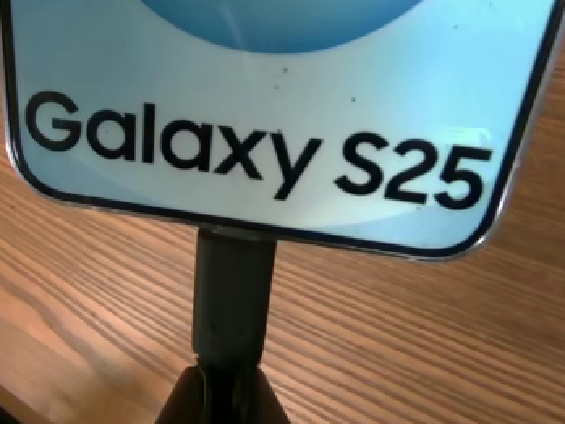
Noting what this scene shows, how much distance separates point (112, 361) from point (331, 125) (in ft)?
1.207

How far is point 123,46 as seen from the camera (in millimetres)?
63

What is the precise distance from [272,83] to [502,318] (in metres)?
0.242

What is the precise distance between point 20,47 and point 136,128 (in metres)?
0.019

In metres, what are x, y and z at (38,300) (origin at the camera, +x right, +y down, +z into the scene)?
(-0.203, 0.074, 0.418)

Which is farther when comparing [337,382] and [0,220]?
[0,220]

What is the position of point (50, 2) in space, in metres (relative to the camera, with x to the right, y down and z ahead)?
(-0.029, -0.026, 0.062)

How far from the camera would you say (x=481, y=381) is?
0.900 ft

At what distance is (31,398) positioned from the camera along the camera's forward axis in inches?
16.92

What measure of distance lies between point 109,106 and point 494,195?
4.9cm

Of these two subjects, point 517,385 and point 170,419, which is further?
point 517,385

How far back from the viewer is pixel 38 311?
41.9 centimetres

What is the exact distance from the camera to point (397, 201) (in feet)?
0.220

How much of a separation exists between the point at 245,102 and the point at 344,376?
0.876 feet

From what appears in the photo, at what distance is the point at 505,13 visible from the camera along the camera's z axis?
2.28 inches

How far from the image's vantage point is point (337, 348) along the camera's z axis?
30.6 centimetres

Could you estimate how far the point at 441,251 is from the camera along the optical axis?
0.069 metres

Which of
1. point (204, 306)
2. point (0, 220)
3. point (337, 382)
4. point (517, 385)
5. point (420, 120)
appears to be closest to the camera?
point (420, 120)

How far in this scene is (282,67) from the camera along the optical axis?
0.202 feet

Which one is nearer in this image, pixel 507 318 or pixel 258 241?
pixel 258 241

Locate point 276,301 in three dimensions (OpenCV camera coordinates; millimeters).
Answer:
(-5, 54, 321)

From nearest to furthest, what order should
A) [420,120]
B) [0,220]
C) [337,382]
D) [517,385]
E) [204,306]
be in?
[420,120], [204,306], [517,385], [337,382], [0,220]
